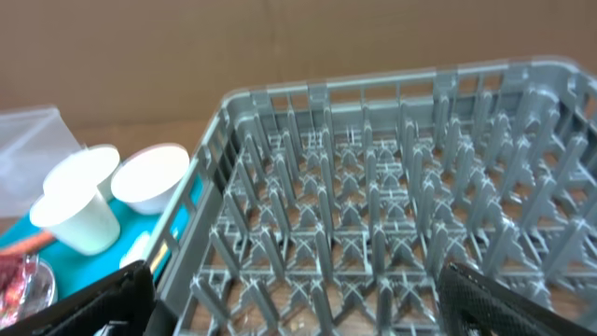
Prompt: Along the gripper's forward direction, how far do the fingertips have left to the cup near (x=71, y=213)? Measure in centimeters. Return JSON.
Response: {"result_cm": 23.6}

Prompt: gripper has to go left to reach the cup near (x=71, y=213)? Return JSON.
Response: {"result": true}

